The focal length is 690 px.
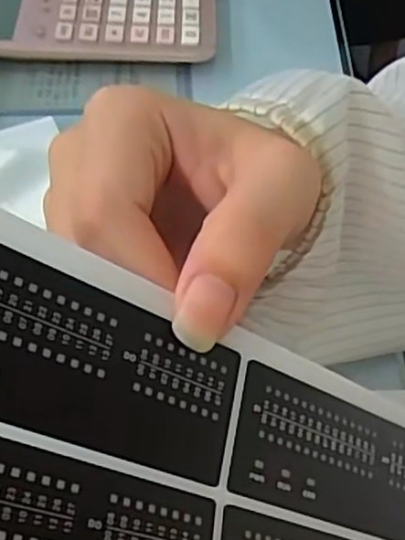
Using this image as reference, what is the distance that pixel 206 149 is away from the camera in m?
0.201

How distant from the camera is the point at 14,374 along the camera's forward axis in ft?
0.468

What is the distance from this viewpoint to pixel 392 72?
0.389 metres

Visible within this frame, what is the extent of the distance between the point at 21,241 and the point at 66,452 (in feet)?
0.153

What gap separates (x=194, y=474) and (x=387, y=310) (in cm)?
15.4

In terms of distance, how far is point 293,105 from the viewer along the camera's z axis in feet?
0.716

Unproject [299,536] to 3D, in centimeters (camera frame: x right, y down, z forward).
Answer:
(2.6, 7.2, 18.2)

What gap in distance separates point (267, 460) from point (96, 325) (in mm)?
61

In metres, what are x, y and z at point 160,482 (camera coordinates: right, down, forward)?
(-0.010, 0.050, 0.159)

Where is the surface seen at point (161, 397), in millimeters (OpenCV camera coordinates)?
(-10, 31, 165)

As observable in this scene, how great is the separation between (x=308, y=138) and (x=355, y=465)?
98mm

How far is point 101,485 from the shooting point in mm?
149

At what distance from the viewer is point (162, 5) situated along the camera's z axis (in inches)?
17.77

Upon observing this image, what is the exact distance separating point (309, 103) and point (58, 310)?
0.111 meters

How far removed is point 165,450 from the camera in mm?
162

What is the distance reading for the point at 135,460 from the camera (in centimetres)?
15.6

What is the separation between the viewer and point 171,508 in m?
0.158

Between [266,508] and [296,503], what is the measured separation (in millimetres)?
12
